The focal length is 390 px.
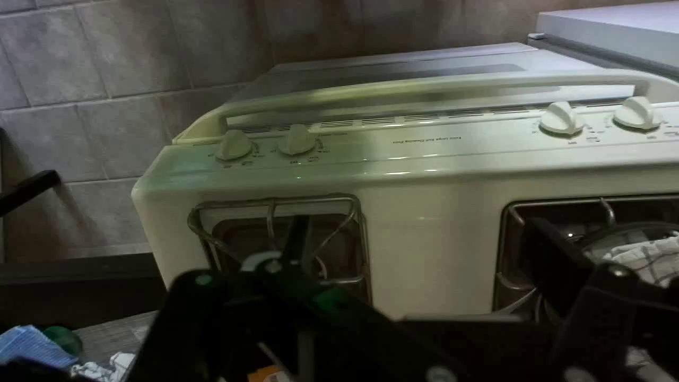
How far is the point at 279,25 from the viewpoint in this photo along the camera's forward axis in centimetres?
104.2

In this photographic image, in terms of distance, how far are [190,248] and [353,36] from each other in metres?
0.751

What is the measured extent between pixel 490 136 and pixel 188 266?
16.98 inches

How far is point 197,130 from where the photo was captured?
0.568 metres

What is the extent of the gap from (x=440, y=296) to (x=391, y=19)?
2.494ft

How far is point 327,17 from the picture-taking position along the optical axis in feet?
3.345

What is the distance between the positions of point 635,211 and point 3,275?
3.488 feet

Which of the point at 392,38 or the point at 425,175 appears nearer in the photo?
the point at 425,175

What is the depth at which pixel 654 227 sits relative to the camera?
1.253ft

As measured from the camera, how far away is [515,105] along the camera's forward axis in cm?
54.1

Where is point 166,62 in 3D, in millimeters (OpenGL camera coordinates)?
(-505, 375, -1122)

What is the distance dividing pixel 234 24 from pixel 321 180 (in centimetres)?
78.2

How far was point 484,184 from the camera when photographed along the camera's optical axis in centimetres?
45.0

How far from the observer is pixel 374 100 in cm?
57.3

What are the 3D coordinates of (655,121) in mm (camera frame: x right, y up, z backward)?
(366, 83, -454)

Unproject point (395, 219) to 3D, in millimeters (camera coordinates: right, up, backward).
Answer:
(66, -33, -481)

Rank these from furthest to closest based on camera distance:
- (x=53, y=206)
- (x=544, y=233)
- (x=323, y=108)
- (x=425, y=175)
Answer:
(x=53, y=206) → (x=323, y=108) → (x=425, y=175) → (x=544, y=233)

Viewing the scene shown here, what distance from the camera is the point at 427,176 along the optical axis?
17.75 inches

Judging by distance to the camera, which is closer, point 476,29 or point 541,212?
point 541,212

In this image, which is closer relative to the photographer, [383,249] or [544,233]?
[544,233]

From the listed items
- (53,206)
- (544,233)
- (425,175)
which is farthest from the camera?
(53,206)

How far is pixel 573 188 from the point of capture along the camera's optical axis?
44.5 cm

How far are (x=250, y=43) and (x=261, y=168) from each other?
28.08 inches
